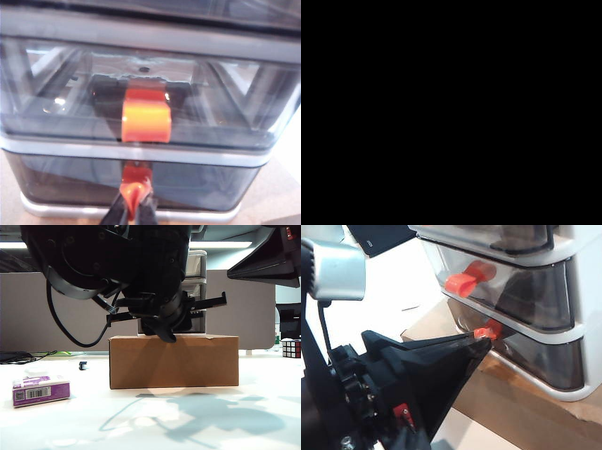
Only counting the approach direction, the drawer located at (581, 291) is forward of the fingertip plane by 3 inches.
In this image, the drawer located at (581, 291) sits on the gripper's right.
